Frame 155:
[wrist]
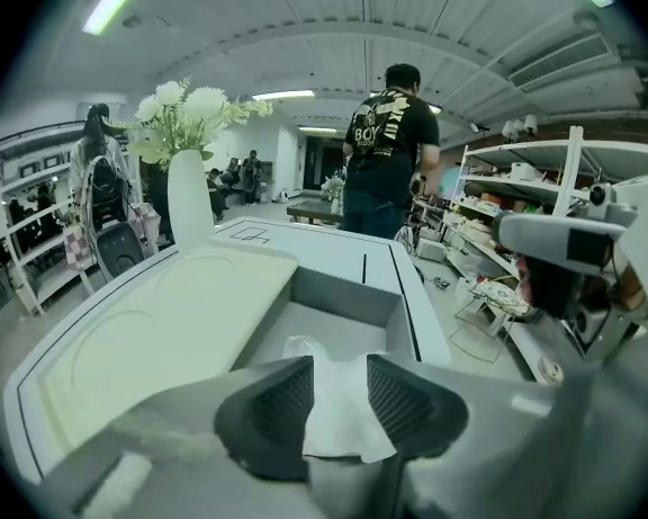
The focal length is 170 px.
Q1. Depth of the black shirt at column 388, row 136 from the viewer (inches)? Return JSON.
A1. {"estimate_in": 27.7}

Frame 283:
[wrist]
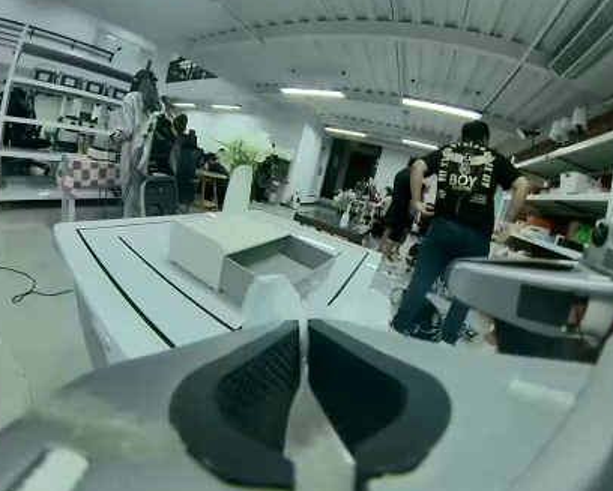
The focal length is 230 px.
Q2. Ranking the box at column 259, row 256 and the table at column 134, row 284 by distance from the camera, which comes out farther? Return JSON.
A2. {"estimate": "box"}

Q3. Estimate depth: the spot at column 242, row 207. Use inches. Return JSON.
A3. {"estimate_in": 24.4}

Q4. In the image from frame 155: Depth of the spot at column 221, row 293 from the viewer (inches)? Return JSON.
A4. {"estimate_in": 4.9}

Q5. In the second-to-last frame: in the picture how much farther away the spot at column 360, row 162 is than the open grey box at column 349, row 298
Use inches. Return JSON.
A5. {"estimate_in": 26.2}

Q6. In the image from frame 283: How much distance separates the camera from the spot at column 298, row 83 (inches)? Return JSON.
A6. {"estimate_in": 139.7}

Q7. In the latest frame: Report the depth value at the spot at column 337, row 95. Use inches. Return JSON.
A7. {"estimate_in": 115.9}

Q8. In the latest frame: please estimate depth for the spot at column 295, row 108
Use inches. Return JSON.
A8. {"estimate_in": 163.4}

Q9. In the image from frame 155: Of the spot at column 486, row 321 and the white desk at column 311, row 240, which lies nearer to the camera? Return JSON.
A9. {"estimate": "white desk at column 311, row 240"}

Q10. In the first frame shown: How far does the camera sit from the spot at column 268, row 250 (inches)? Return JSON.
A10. {"estimate_in": 7.5}

